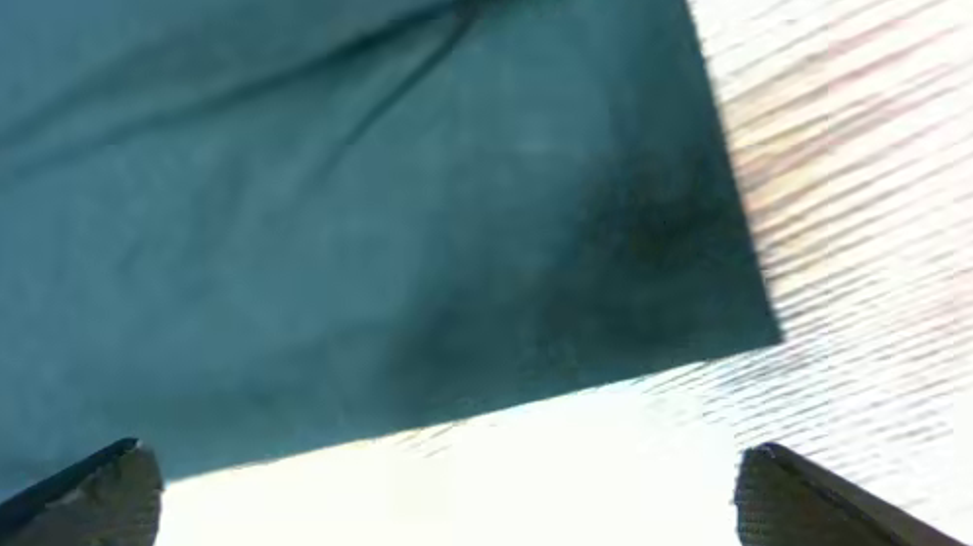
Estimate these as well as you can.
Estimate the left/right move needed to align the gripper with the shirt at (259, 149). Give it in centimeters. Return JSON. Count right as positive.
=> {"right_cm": -5.8}
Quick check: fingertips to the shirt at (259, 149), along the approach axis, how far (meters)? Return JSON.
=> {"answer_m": 0.116}
